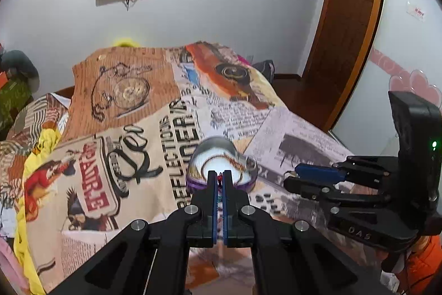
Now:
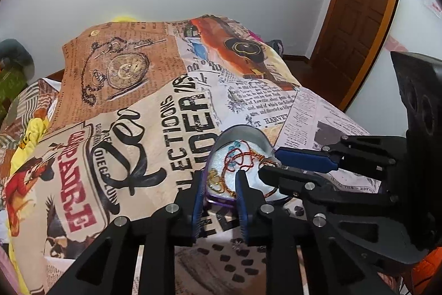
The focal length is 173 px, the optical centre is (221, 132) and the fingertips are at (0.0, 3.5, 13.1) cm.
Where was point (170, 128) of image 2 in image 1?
[166, 139]
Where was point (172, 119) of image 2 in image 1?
[168, 133]
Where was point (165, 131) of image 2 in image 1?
[163, 142]
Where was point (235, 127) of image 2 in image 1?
[212, 138]
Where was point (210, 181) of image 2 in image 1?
[192, 173]
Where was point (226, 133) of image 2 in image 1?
[205, 142]
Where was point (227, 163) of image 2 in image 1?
[205, 162]
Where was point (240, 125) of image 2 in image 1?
[216, 137]
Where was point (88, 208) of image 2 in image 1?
[104, 195]
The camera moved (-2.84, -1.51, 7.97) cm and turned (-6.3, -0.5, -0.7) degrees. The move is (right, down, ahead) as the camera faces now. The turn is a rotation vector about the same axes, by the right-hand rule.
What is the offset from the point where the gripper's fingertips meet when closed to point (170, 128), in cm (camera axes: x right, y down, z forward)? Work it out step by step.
In image 1: (166, 139)
Lens distortion: small
Corrected for the turn = (166, 139) rotated by (6.3, 0.5, 0.7) degrees = (168, 119)
Parallax in y = 119 − 128 = -9 px, too small to triangulate
Depth by eye ≈ 20.6 cm
Right of the camera = (x − centre x) × depth ÷ focal length = (170 − 221) × 20.6 ÷ 173 = -6.1 cm
Down from the camera = (y − centre y) × depth ÷ focal length = (128 − 132) × 20.6 ÷ 173 = -0.5 cm
Offset = (right, down, depth) − fingertips = (-6.1, -0.5, 20.6) − (0.0, 3.5, 13.1) = (-6.1, -4.0, 7.5) cm
If I closed now, would that point be between the fingertips? no
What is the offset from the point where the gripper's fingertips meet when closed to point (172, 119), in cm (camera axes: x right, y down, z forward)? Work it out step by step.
In image 1: (168, 133)
Lens distortion: small
Corrected for the turn = (168, 133) rotated by (6.3, 0.5, 0.7) degrees = (169, 113)
Parallax in y = 113 − 119 = -6 px, too small to triangulate
Depth by eye ≈ 21.4 cm
Right of the camera ≈ -6.2 cm
Down from the camera ≈ -1.7 cm
Offset = (right, down, depth) − fingertips = (-6.2, -1.7, 21.4) − (0.0, 3.5, 13.1) = (-6.2, -5.2, 8.3) cm
If I closed now, would that point be between the fingertips? no
